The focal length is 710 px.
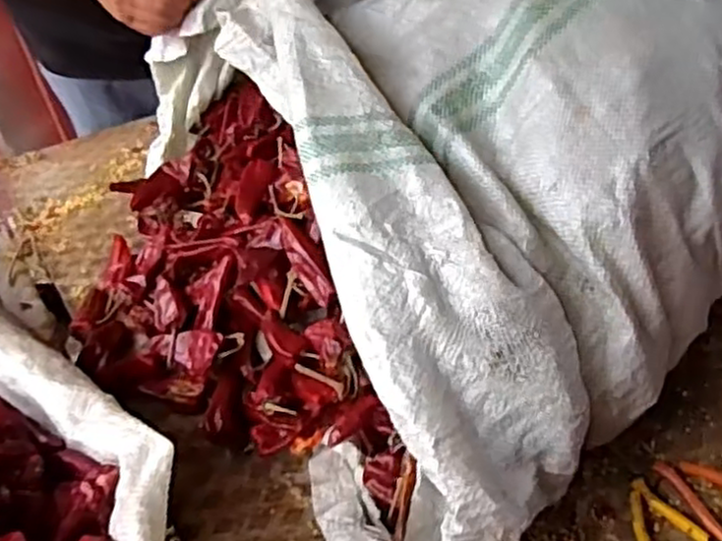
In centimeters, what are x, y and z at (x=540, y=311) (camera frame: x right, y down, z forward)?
(13.0, 2.9, 49.8)

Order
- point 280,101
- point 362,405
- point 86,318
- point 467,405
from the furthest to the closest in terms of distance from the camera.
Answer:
point 86,318 → point 280,101 → point 362,405 → point 467,405

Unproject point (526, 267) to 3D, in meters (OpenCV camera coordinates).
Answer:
(0.124, -0.003, 0.515)

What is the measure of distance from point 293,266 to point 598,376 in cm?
27.9

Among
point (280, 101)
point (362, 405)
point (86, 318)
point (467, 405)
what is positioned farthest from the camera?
point (86, 318)

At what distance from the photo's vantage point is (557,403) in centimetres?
48.6

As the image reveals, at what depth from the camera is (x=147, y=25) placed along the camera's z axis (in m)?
0.720

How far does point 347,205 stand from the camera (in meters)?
0.528

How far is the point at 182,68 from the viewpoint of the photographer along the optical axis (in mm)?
815

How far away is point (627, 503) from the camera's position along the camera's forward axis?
0.534 metres

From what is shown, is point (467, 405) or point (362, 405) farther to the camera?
point (362, 405)

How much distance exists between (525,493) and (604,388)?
0.346 ft

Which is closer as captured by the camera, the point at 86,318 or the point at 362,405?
the point at 362,405

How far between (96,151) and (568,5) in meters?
0.650

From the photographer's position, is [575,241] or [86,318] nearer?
[575,241]

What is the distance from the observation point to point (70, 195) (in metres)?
0.897

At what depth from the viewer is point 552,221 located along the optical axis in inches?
20.85

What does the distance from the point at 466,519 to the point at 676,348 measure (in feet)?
0.773

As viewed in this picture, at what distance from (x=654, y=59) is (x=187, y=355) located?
1.532 feet

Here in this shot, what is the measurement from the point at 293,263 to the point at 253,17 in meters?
0.235

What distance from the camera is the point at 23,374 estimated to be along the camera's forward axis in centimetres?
57.5

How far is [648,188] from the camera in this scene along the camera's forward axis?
0.504 metres

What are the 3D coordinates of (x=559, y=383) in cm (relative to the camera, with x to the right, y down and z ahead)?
(13.9, 7.7, 48.5)
